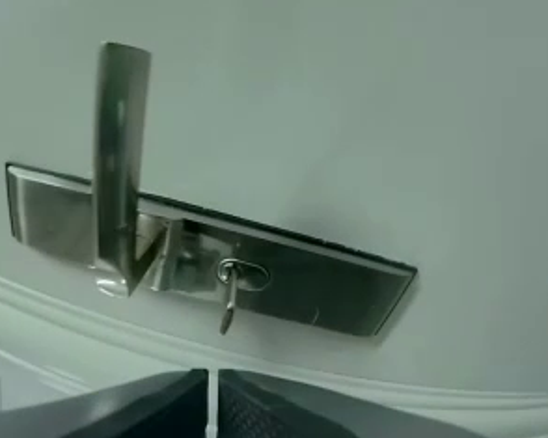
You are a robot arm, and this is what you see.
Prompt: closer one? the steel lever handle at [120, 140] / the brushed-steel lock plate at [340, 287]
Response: The steel lever handle.

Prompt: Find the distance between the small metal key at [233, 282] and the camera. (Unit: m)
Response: 0.202 metres.

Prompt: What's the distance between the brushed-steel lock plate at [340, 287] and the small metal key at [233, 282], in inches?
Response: 3.1 inches.

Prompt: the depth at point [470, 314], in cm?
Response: 23.4 centimetres.

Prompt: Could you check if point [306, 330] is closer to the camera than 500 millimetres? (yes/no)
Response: Yes.

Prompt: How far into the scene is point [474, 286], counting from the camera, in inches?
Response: 8.8 inches.

